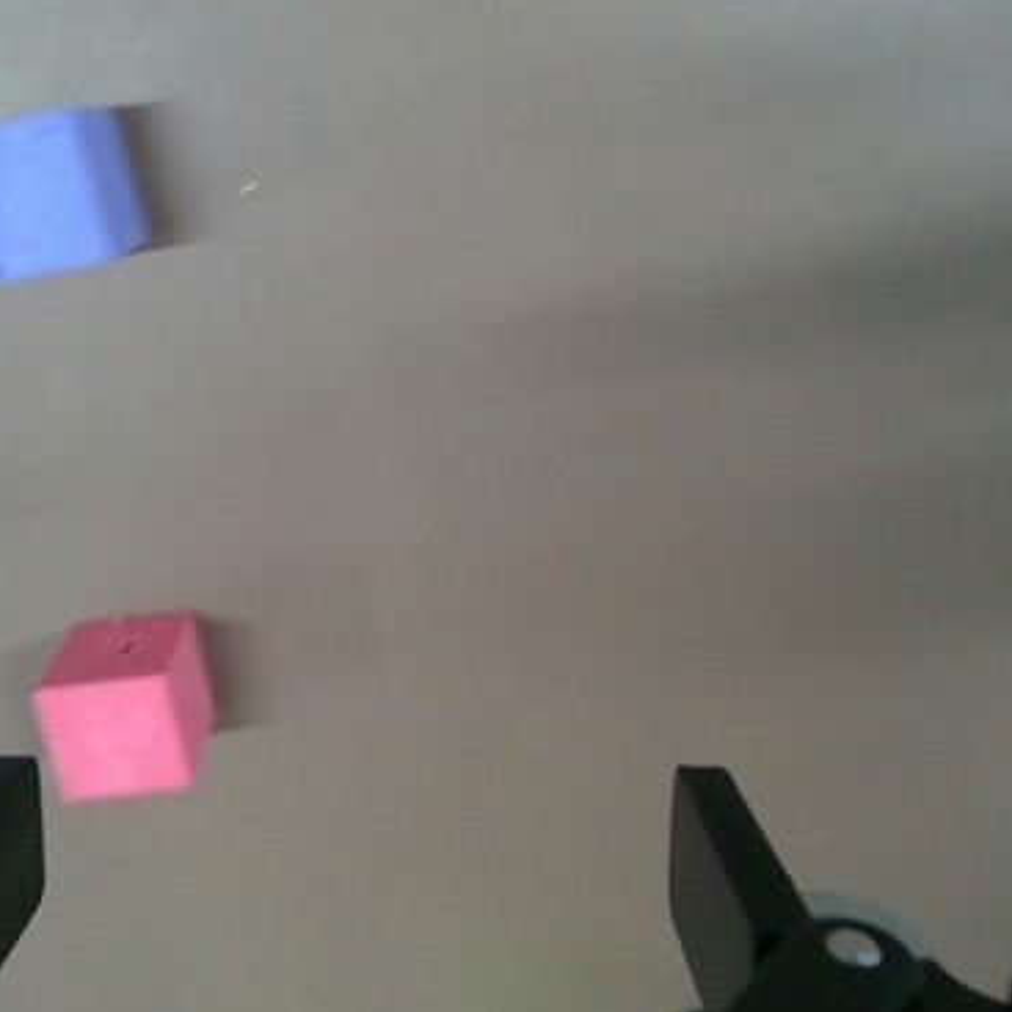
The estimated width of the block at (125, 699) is 81 mm.
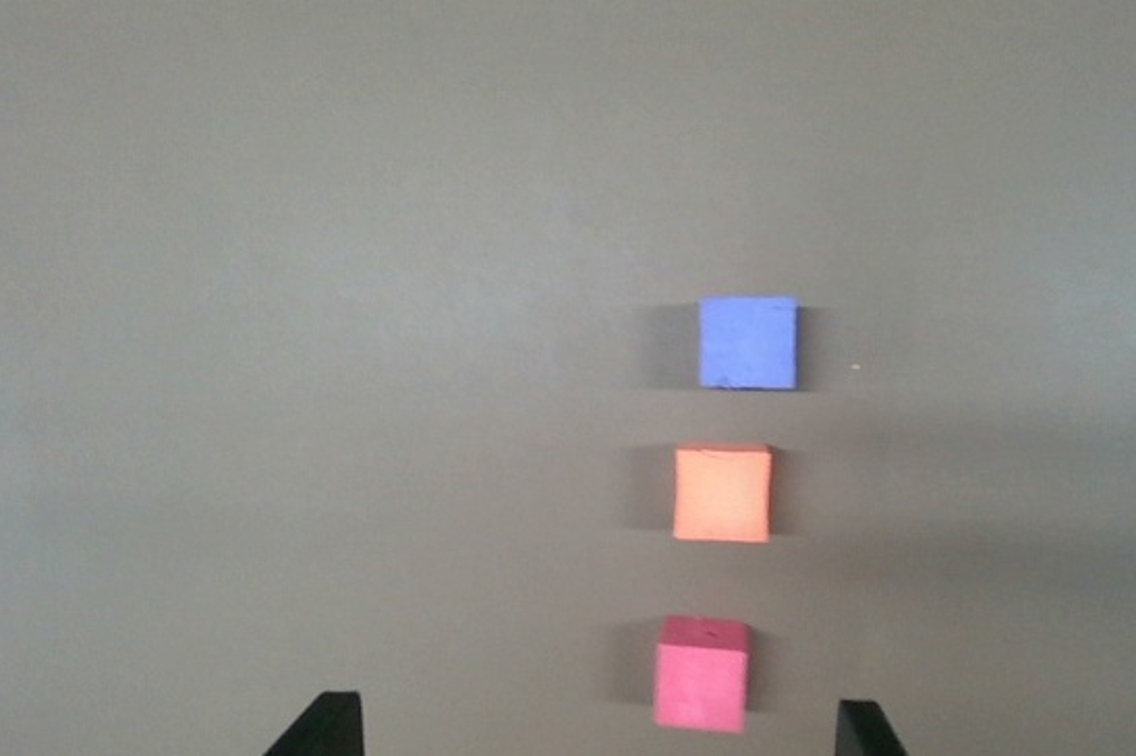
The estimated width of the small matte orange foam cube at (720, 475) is 62 mm.
